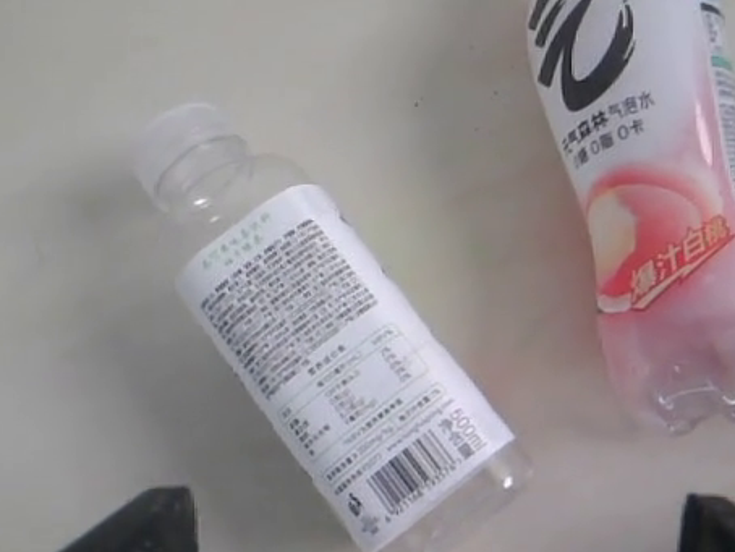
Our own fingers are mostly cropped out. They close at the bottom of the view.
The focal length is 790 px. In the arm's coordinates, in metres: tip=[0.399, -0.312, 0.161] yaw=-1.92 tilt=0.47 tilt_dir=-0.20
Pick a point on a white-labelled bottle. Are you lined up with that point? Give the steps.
White-labelled bottle: pixel (392, 429)
Spot straight below the gripper: (472, 484)
Gap right in the picture: about -0.024 m
Gap up in the picture: about 0.017 m
Picture right, in the arm's axes = (cos(yaw), sin(yaw)) = (cos(-1.92), sin(-1.92)) = (-0.342, -0.940)
Picture up, in the arm's axes = (-sin(yaw), cos(yaw)) = (0.940, -0.342)
Move = gap right * picture right + gap up * picture up = -0.024 * (-0.342, -0.940) + 0.017 * (0.940, -0.342) = (0.024, 0.017) m
Goal = tip + move = (0.399, -0.312) + (0.024, 0.017) = (0.423, -0.295) m
Length of the move = sqrt(0.024^2 + 0.017^2) = 0.029 m
Lined up (within 0.02 m)? 0.029 >= 0.02, so no
